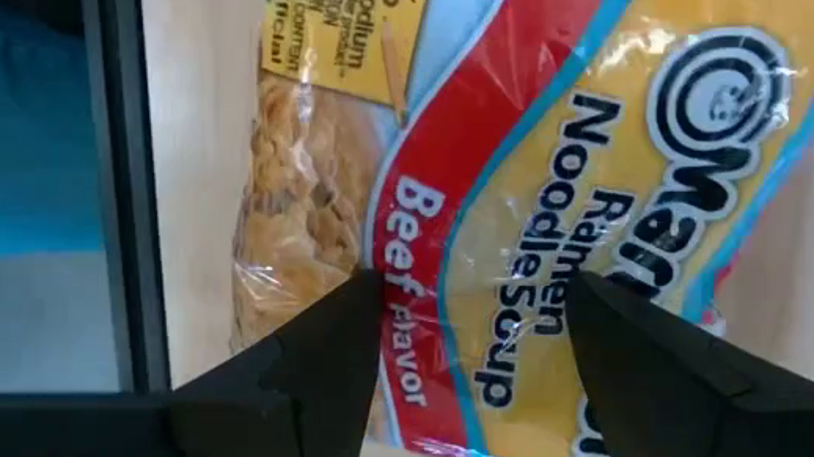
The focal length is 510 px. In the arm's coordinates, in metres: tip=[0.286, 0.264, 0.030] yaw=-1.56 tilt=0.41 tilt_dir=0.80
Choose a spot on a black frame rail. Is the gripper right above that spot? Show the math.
Black frame rail: at (118, 157)
Where the gripper would land: (478, 293)
Offset right in the image: about -0.126 m
Offset up in the image: about 0.030 m
Image right, in the arm's axes = (cos(yaw), sin(yaw)) = (cos(-1.56), sin(-1.56)) = (0.011, -1.000)
Image up, in the arm's axes = (-sin(yaw), cos(yaw)) = (1.000, 0.011)
Move = offset right * image right + offset up * image up = -0.126 * (0.011, -1.000) + 0.030 * (1.000, 0.011) = (0.029, 0.126) m
Goal = tip + move = (0.286, 0.264) + (0.029, 0.126) = (0.315, 0.390) m
Distance to move = sqrt(0.029^2 + 0.126^2) = 0.129 m
Lined up (within 0.02 m)? 0.129 >= 0.02, so no
